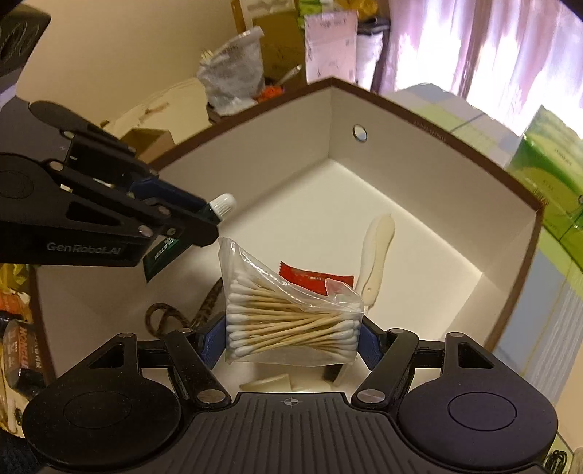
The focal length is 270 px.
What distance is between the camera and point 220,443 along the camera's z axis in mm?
41

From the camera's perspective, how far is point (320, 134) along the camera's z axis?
251mm

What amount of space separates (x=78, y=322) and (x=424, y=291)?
0.309 meters

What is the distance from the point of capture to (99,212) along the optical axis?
91 millimetres

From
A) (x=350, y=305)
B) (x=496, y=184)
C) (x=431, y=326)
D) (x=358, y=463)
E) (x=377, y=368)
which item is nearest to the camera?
(x=358, y=463)

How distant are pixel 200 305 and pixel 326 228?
13.9 centimetres

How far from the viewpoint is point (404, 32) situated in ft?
3.099

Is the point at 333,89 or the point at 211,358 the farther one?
the point at 333,89

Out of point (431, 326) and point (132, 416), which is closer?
point (132, 416)

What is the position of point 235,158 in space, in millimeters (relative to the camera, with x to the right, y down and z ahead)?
(-43, -78, 214)

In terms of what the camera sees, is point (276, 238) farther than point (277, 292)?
Yes

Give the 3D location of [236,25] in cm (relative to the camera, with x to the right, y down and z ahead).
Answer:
(-21.8, -98.2, 86.0)

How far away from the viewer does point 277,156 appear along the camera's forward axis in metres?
0.240

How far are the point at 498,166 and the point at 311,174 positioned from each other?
19.1 cm

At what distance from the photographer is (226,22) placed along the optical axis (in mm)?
1039

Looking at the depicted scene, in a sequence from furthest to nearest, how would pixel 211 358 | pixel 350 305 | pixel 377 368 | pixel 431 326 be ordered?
pixel 431 326 > pixel 350 305 > pixel 211 358 > pixel 377 368

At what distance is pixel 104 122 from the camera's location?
1.085m

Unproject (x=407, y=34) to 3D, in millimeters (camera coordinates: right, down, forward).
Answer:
(607, -1099, 941)

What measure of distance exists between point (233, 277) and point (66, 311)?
17.1 cm

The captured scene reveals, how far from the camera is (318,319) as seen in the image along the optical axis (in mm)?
118

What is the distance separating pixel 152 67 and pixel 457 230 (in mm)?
1491

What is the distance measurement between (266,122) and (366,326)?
17.3cm

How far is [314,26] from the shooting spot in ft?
2.345
